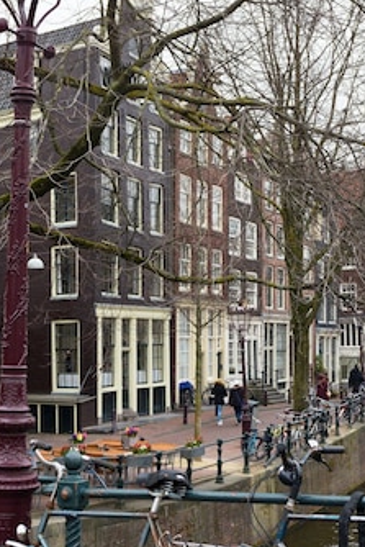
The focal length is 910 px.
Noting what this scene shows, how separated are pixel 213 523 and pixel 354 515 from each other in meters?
11.6

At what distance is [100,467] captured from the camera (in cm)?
1321

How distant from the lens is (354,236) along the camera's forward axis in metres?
7.26

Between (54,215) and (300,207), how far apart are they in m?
20.7

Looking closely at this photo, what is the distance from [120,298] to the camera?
28.8 meters

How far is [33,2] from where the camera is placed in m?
4.78

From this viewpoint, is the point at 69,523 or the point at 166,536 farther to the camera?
the point at 69,523

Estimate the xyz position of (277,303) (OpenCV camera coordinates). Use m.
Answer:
(4.62, 1.48, 44.44)

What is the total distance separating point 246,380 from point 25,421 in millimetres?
32209

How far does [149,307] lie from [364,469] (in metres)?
9.31

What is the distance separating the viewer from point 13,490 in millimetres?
4451

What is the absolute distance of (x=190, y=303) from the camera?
25.1 meters

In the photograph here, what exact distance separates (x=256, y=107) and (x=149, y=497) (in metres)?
5.10

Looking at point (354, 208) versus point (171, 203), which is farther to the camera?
point (171, 203)

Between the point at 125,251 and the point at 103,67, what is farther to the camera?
the point at 103,67

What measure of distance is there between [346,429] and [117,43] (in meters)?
17.4

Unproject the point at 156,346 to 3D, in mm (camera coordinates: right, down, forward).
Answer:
(-909, 2520, 31389)

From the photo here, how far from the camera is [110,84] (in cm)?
943

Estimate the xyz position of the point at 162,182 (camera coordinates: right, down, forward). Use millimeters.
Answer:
(-672, -3092, 30892)

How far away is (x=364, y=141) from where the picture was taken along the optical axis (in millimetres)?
8191

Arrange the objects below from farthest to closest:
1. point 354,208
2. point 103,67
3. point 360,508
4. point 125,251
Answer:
point 103,67 → point 125,251 → point 354,208 → point 360,508

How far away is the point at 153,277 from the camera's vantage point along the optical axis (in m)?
31.5

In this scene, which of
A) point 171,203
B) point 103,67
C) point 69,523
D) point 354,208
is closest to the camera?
point 69,523
